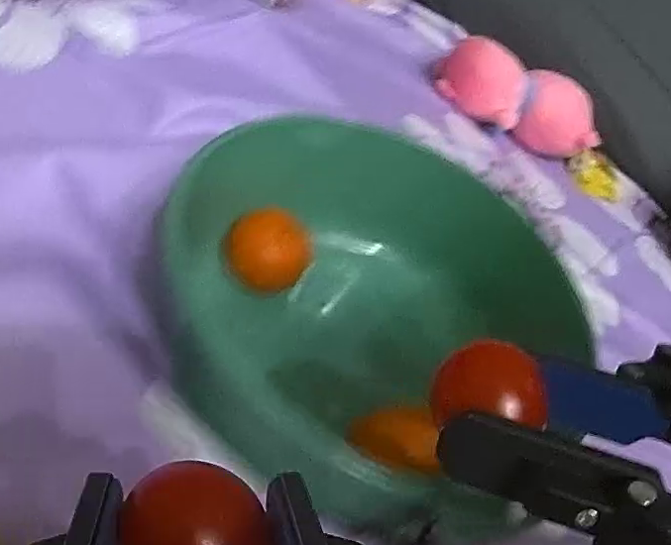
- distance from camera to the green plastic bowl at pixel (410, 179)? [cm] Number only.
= 33.6
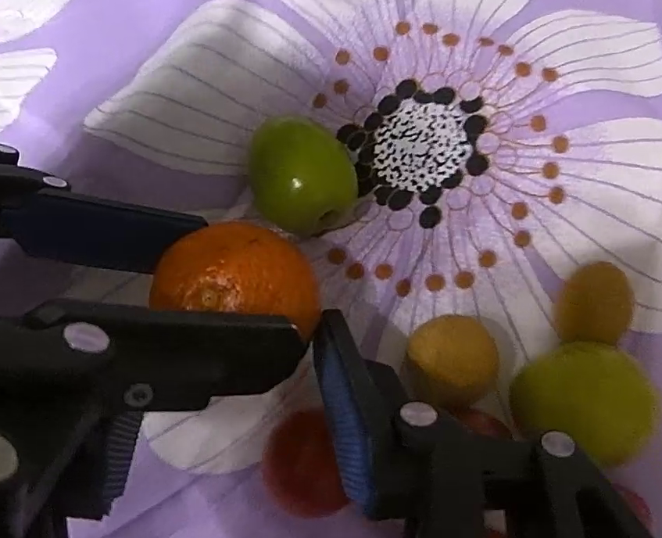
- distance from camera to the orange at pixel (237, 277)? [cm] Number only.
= 10.2
